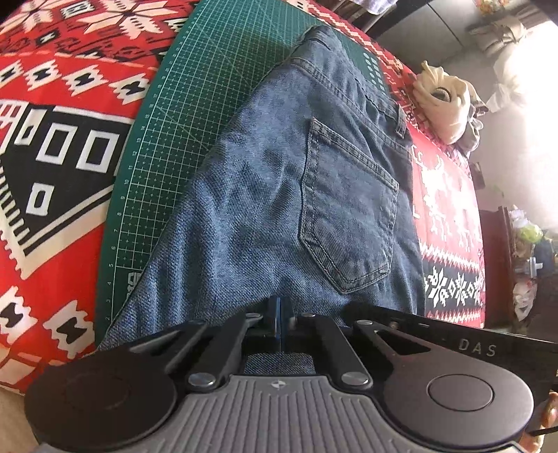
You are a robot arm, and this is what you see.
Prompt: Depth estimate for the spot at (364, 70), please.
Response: 30.6 centimeters.

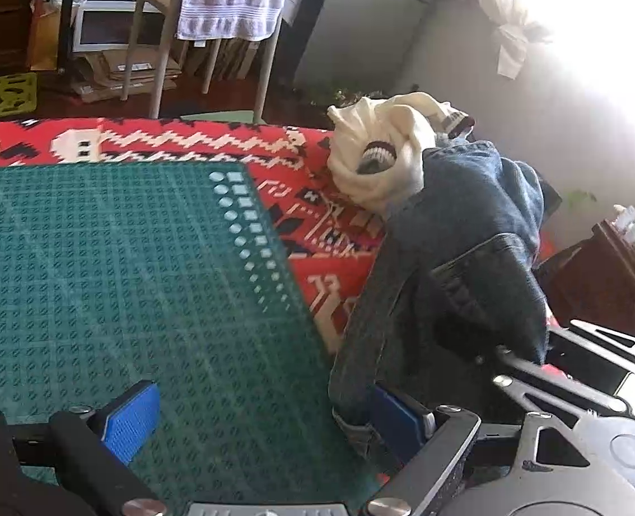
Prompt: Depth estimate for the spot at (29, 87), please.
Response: 107.5 centimeters.

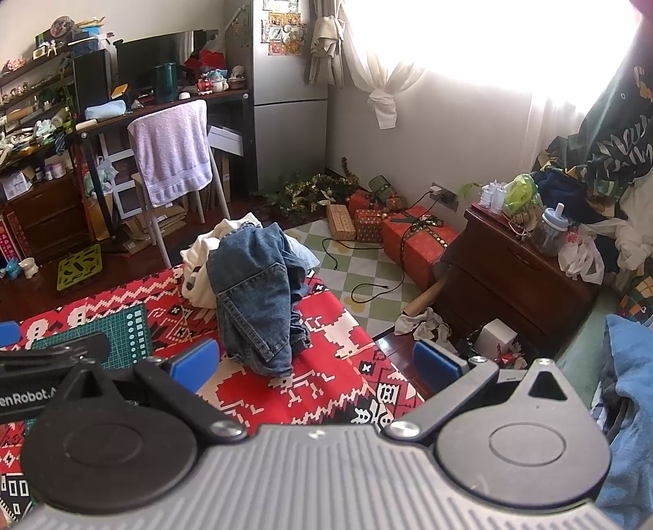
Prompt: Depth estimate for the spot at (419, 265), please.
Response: 133.1 centimeters.

